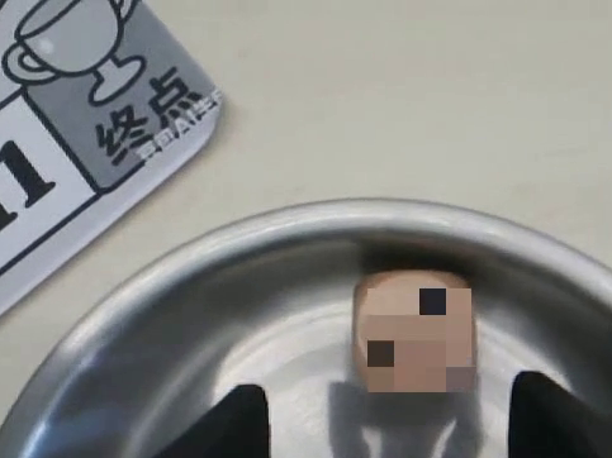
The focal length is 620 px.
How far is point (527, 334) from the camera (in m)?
0.167
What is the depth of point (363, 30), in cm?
19.3
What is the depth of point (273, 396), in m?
0.177
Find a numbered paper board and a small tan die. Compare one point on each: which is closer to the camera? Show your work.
Numbered paper board: pixel (84, 104), depth ≈ 19.8 cm
Small tan die: pixel (413, 315), depth ≈ 14.8 cm
Depths: 14.8 < 19.8
Closer: small tan die
